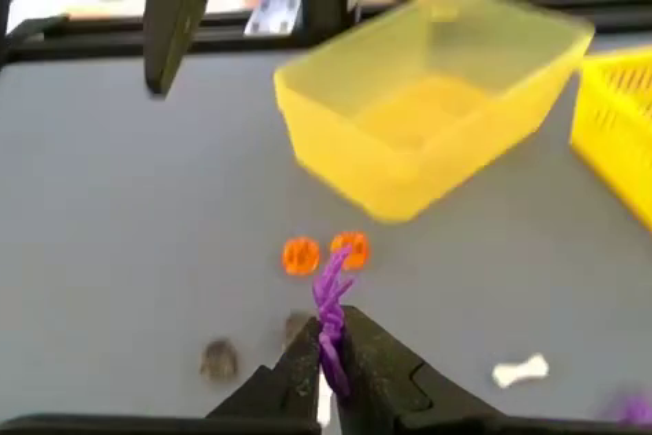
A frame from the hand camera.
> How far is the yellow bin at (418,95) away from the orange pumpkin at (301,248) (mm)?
195mm
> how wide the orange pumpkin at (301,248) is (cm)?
2.2cm
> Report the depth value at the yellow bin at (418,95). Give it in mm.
376mm
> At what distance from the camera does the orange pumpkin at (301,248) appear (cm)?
27.7cm
